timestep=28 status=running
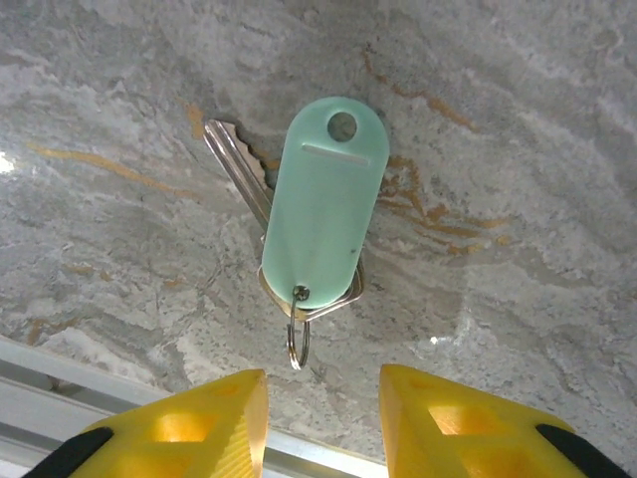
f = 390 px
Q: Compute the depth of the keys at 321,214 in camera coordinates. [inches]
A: About 3.5 inches
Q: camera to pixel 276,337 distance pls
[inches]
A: About 4.2 inches
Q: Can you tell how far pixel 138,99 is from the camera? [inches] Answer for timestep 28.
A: About 3.3 inches
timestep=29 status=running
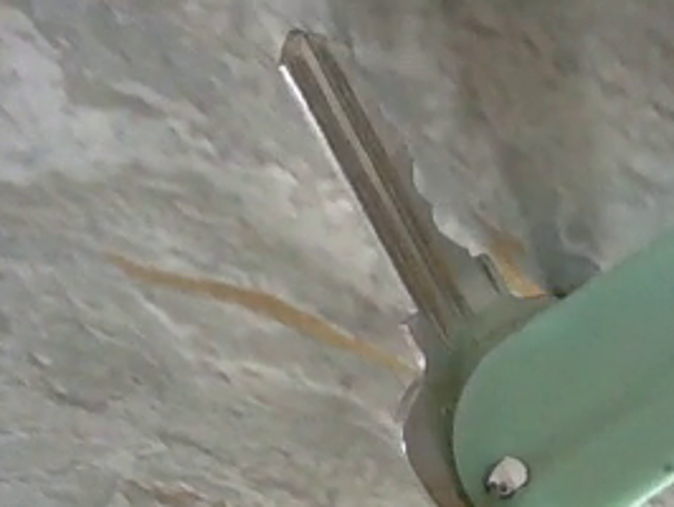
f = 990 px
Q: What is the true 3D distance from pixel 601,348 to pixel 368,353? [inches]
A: About 1.0 inches
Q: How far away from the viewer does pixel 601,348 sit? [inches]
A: About 3.8 inches
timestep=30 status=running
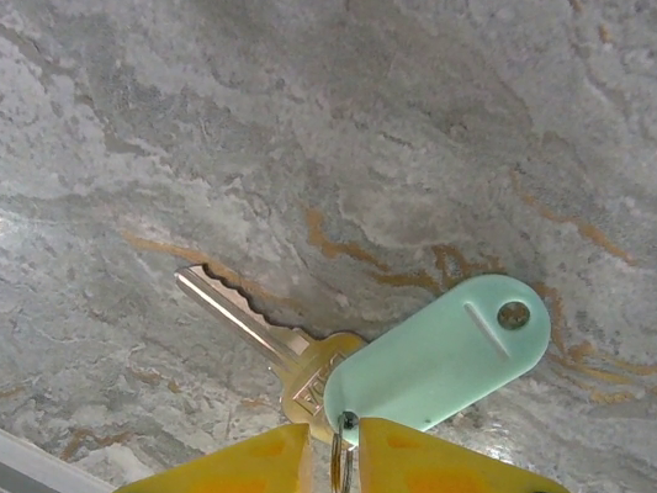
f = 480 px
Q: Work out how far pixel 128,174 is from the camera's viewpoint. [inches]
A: About 4.0 inches
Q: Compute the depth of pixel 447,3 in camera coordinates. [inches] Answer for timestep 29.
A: About 3.5 inches
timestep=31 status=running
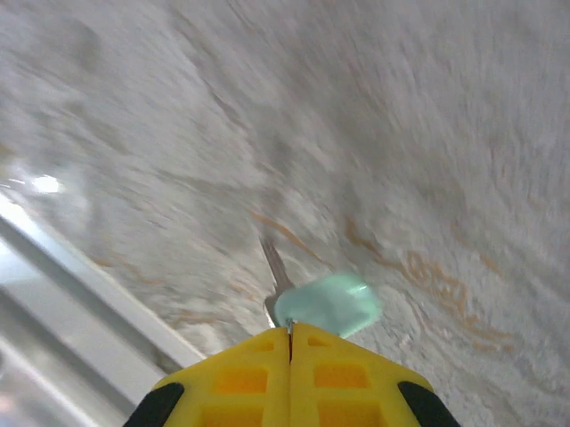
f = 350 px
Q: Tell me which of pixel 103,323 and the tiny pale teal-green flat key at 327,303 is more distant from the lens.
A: Pixel 103,323
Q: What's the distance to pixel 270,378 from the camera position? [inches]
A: About 2.6 inches
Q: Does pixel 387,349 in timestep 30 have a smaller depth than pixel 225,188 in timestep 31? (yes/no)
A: Yes
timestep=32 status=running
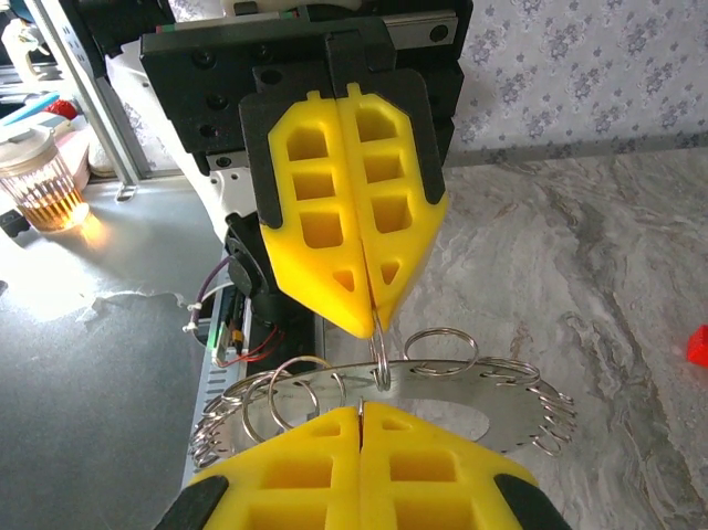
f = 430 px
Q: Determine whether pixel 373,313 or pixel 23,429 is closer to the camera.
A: Pixel 373,313
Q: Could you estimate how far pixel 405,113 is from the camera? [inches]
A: About 4.7 inches
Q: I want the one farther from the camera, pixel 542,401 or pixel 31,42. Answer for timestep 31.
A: Pixel 31,42
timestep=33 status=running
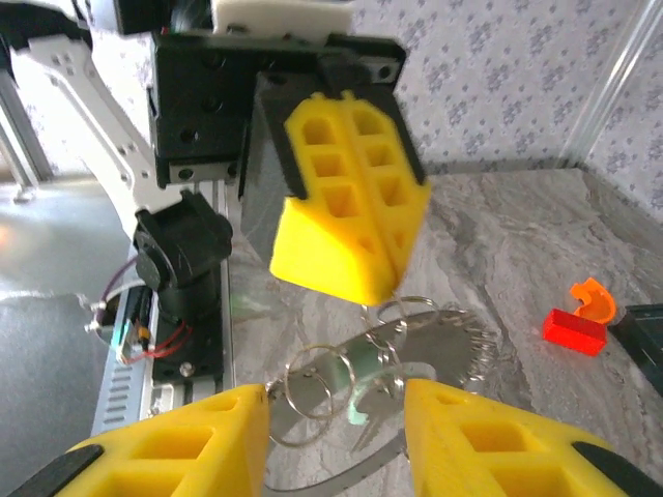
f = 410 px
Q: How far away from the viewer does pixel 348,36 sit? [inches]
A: About 6.2 inches
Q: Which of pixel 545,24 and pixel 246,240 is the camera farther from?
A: Pixel 545,24
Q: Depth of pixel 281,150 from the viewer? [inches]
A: About 4.5 inches
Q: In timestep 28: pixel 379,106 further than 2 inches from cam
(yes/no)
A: Yes
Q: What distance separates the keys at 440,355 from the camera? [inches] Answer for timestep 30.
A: About 3.8 inches
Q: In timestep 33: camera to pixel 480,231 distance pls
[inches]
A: About 25.1 inches
